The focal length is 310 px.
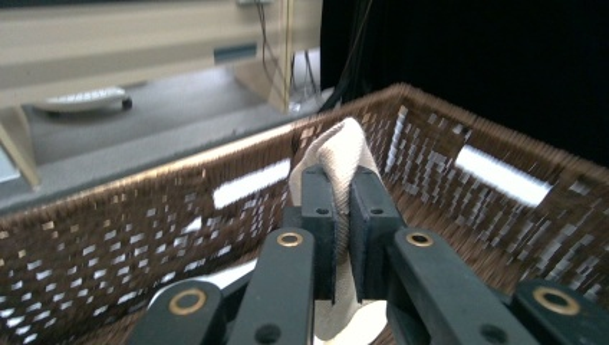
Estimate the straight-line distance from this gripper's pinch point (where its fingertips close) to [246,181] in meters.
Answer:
0.16

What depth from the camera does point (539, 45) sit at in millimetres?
1002

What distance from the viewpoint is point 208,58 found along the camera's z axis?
138.2 centimetres

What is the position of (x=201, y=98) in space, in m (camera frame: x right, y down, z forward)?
(-0.620, -0.447, 1.872)

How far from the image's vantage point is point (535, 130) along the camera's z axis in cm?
108.8

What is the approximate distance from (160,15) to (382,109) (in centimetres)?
118.5

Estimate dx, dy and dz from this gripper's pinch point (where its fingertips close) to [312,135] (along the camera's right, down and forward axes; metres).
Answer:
(-0.003, -0.041, 0.175)

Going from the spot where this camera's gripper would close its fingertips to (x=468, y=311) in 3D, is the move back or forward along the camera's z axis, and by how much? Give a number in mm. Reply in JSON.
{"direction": "back", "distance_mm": 64}

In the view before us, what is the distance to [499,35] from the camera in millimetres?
1093

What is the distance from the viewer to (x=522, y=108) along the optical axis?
110.1cm

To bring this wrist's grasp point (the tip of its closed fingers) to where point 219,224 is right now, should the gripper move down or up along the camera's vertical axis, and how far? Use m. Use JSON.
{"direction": "down", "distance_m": 0.037}

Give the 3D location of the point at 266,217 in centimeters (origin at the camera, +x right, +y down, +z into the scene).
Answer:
(-3.7, 4.3, 29.8)

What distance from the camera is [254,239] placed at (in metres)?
0.30

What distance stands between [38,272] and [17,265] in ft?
0.04

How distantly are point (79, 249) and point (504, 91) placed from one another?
52.20 inches

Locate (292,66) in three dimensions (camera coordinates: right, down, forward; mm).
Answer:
(-68, -571, 1682)

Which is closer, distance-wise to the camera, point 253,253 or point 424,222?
point 253,253

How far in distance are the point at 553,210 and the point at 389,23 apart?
1343 mm

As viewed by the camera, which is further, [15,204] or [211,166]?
[15,204]

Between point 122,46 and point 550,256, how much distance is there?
138.7cm

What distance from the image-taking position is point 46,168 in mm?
1301

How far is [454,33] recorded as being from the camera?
4.031 feet

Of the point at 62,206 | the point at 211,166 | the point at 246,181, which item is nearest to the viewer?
the point at 62,206

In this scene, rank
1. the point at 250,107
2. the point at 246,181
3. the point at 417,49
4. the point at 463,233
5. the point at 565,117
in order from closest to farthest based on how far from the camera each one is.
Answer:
1. the point at 246,181
2. the point at 463,233
3. the point at 565,117
4. the point at 417,49
5. the point at 250,107

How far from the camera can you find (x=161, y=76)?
131.0 cm

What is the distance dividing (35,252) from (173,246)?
0.08 meters

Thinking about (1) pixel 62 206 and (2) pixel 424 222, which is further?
(2) pixel 424 222
